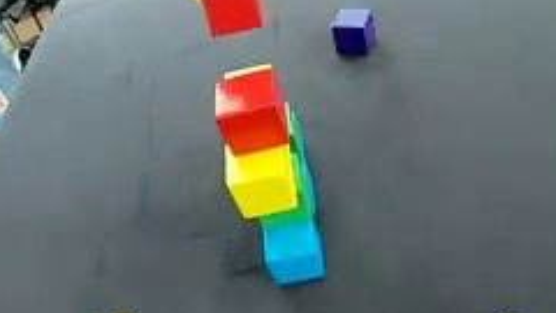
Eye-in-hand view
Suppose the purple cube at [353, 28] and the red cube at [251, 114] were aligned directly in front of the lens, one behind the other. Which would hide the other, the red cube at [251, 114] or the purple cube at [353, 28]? the red cube
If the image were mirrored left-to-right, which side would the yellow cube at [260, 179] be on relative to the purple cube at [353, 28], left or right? right
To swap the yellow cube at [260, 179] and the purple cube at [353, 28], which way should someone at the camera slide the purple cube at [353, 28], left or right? left
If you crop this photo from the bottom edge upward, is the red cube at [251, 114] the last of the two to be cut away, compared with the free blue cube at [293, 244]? yes
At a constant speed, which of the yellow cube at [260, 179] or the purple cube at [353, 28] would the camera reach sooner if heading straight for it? the yellow cube
